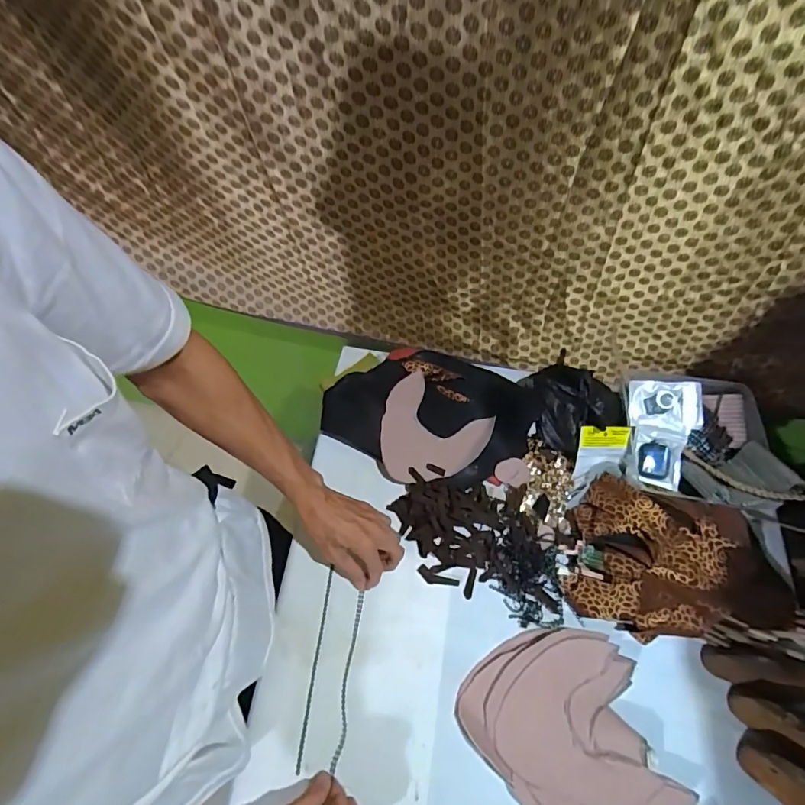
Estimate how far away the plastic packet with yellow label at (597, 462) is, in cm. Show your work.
Edge pixels: (586, 426), (570, 508)
Real size ≈ 11.9 cm
Size in pixels = √((586 − 570)² + (508 − 426)²) = 84 px
Focal length ≈ 460 px
Depth = focal length × real size / size in pixels = 460 × 11.9 / 84 = 65.2 cm
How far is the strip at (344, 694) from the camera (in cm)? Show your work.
Edge pixels: (362, 591), (334, 774)
Real size ≈ 22.9 cm
Size in pixels = √((362 − 334)² + (774 − 591)²) = 185 px
Depth = focal length × real size / size in pixels = 460 × 22.9 / 185 = 56.9 cm
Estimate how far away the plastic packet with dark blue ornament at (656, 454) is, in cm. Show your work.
Edge pixels: (661, 427), (650, 486)
Real size ≈ 8.7 cm
Size in pixels = √((661 − 650)² + (486 − 427)²) = 60 px
Depth = focal length × real size / size in pixels = 460 × 8.7 / 60 = 66.7 cm
